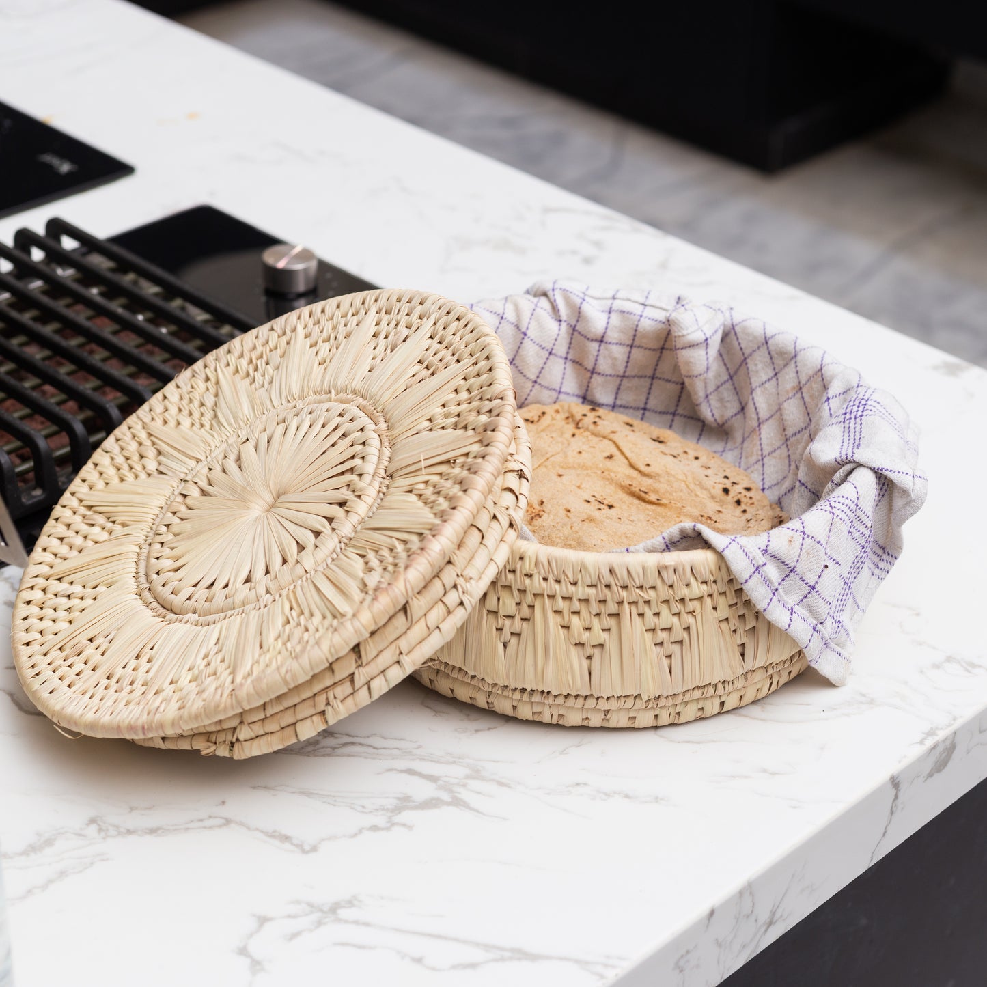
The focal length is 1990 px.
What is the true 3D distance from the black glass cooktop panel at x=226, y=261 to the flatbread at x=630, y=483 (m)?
0.51m
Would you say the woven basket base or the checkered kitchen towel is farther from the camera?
The checkered kitchen towel
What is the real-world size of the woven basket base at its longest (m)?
0.22m
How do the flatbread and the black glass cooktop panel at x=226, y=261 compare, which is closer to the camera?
The flatbread
